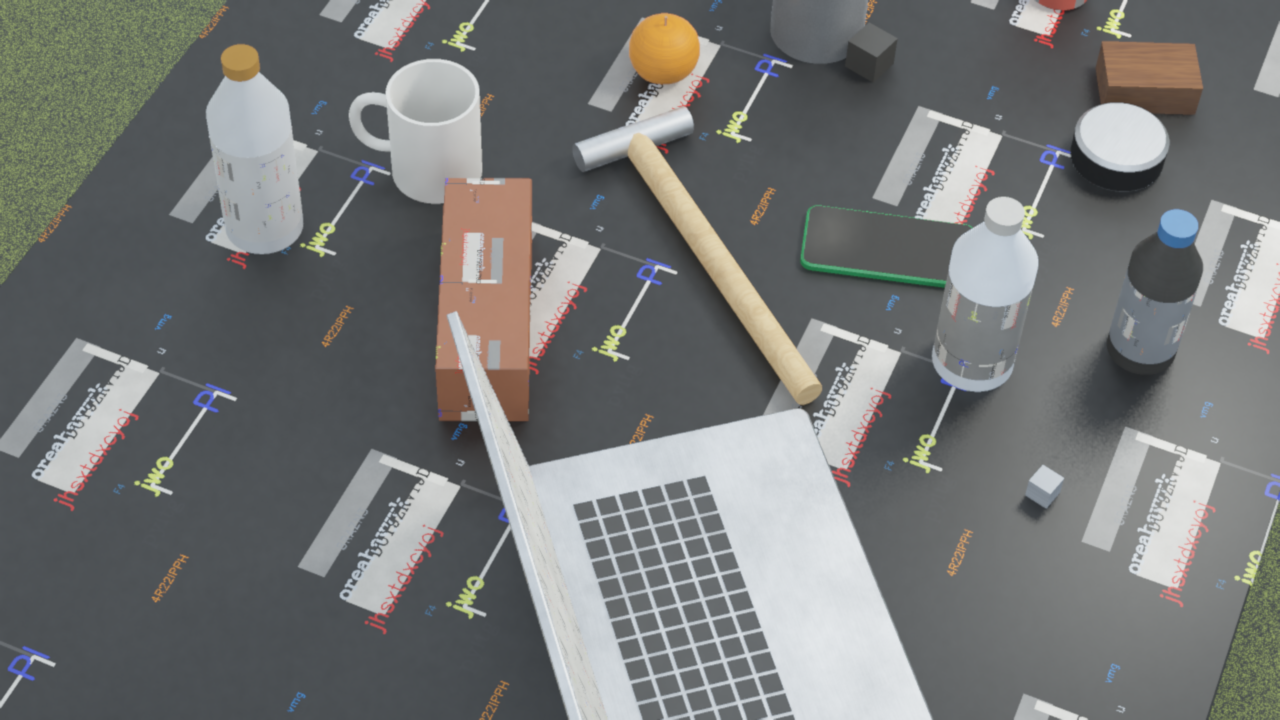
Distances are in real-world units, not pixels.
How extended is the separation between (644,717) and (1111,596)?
39.0cm

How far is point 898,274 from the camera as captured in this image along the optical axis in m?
2.07

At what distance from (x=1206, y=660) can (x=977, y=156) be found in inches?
21.53

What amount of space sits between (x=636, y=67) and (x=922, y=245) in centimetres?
32.0

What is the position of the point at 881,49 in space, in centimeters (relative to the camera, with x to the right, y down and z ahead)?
(22.4, -28.8, 220.3)

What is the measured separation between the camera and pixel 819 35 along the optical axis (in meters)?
2.21

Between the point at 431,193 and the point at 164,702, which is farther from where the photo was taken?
the point at 431,193

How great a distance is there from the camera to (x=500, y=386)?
1929 mm

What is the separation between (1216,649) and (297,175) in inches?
34.01

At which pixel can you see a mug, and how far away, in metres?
(427, 143), 2.053 metres

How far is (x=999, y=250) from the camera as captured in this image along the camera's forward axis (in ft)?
6.18

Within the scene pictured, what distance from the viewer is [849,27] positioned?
2.21m

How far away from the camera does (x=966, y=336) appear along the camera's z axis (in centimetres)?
194.8

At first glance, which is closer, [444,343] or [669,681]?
[669,681]

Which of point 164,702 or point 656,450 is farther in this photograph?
point 656,450

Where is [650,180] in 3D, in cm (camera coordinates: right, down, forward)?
(0.9, -16.0, 211.3)

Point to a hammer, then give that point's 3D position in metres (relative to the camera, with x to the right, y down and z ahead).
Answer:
[700, 236], at (0.053, -0.107, 2.065)

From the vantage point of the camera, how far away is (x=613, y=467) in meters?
1.93

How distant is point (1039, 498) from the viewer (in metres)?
1.92
